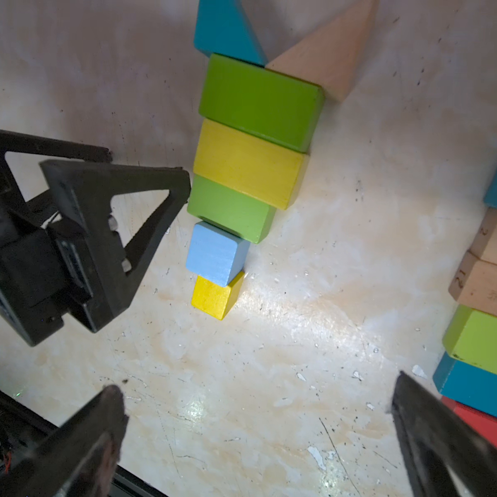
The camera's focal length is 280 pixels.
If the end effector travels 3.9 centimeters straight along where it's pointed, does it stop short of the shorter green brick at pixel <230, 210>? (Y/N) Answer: Y
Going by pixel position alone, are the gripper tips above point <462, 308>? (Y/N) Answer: N
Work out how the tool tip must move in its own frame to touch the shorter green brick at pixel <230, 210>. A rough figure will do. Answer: 2 centimeters left; 3 centimeters up; 9 centimeters forward
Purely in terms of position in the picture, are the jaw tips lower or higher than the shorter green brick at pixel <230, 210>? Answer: lower
